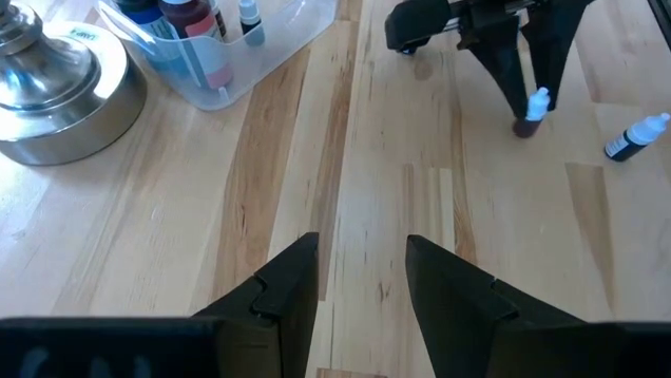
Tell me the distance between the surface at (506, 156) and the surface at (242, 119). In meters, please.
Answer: Approximately 0.23 m.
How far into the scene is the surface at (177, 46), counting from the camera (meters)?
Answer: Approximately 0.23 m.
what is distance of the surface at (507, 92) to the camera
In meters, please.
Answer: Approximately 0.26 m.
